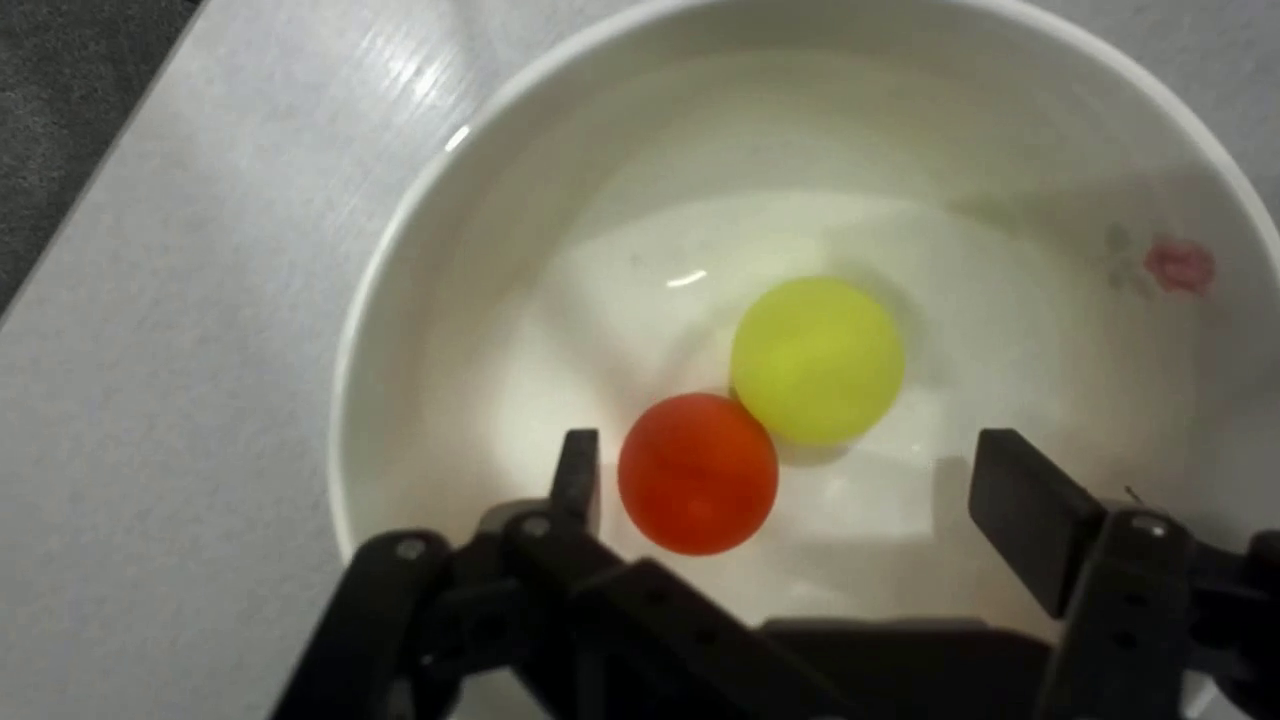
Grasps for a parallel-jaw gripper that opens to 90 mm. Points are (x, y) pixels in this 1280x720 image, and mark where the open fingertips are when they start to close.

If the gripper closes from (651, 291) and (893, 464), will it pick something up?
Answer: Yes

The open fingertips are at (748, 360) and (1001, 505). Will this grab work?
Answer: No

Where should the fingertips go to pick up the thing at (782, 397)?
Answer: [[669, 326], [823, 462]]

